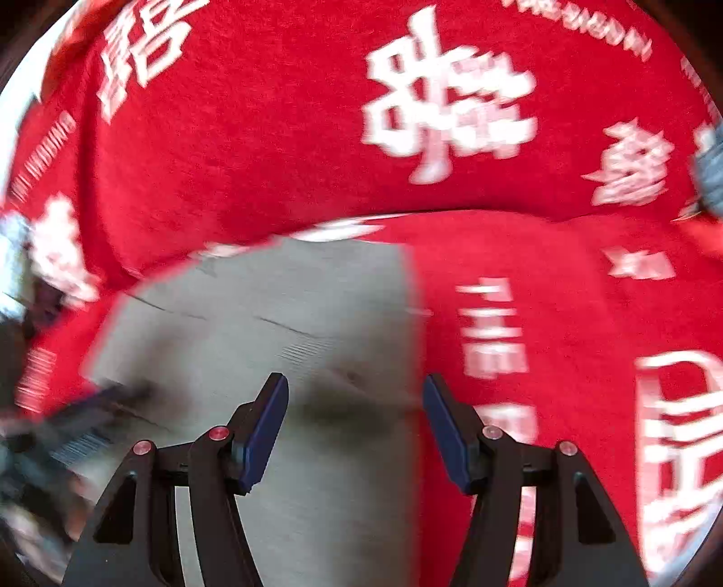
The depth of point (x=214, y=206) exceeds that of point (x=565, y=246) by 7.1 centimeters.
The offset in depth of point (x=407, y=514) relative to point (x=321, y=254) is -15.5 centimeters.
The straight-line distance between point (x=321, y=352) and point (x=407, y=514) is 12.5 centimeters.
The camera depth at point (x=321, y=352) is 19.9 centimeters.
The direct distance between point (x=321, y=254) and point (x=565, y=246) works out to 27.5 centimeters.
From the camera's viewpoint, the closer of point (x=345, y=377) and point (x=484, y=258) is point (x=345, y=377).
